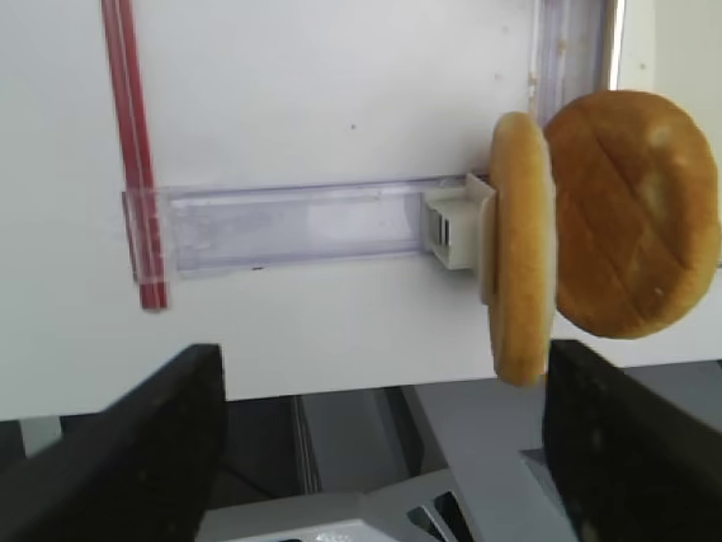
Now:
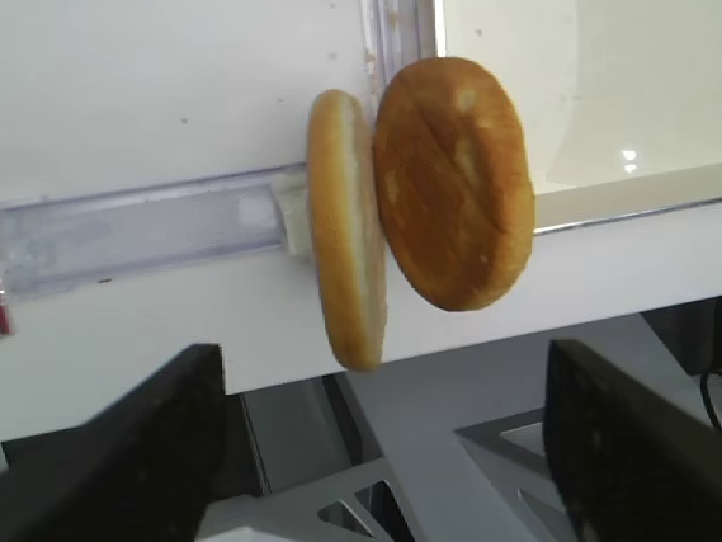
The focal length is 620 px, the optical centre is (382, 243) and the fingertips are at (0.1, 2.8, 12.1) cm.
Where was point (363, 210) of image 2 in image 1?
[557, 232]
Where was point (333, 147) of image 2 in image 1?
[535, 170]
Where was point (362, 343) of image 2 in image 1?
[535, 359]
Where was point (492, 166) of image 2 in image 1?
[686, 203]
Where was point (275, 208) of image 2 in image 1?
[424, 217]
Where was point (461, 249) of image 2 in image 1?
[629, 278]
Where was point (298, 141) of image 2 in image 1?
[453, 156]
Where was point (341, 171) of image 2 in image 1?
[544, 194]
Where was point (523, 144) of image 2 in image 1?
[716, 184]
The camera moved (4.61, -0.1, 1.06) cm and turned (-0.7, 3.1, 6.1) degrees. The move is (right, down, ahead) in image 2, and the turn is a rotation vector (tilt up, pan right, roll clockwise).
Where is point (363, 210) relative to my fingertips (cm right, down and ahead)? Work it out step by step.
Match in image 1: (557, 232)
Lens distortion: small
Without the rotation = (557, 232) rotated by (0.7, -3.1, -6.1) degrees = (519, 208)
Disparity in x = 519 - 363 = 156 px
Pixels from centre = 519 - 382 = 137 px
Depth = (focal length × move right - pixels from centre × move ahead) / disparity = (620 × 4.61 - 137 × 1.06) / 156 = (2858.2 - 145.22) / 156 = 2712.98 / 156 = 17.4 cm
Right of the camera = (x - centre x) × depth / focal length = (363 - 382) × 17.4 / 620 = -0.5 cm
Down from the camera = (y - centre y) × depth / focal length = (210 - 243) × 17.4 / 620 = -0.9 cm
Offset = (right, down, depth) - fingertips = (-0.5, -0.9, 17.4) - (0.1, 2.8, 12.1) = (-0.6, -3.7, 5.3) cm
Between the fingers? no
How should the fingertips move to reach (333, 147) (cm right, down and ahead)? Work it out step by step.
Match in image 1: (535, 170)
Lens distortion: small
Without the rotation = (535, 170) rotated by (0.7, -3.1, -6.1) degrees = (491, 149)
Disparity in x = 491 - 333 = 158 px
Pixels from centre = 491 - 382 = 109 px
Depth = (focal length × move right - pixels from centre × move ahead) / disparity = (620 × 4.61 - 109 × 1.06) / 158 = (2858.2 - 115.54) / 158 = 2742.66 / 158 = 17.4 cm
Right of the camera = (x - centre x) × depth / focal length = (333 - 382) × 17.4 / 620 = -1.4 cm
Down from the camera = (y - centre y) × depth / focal length = (147 - 243) × 17.4 / 620 = -2.7 cm
Offset = (right, down, depth) - fingertips = (-1.4, -2.7, 17.4) - (0.1, 2.8, 12.1) = (-1.5, -5.5, 5.3) cm
Between the fingers? no
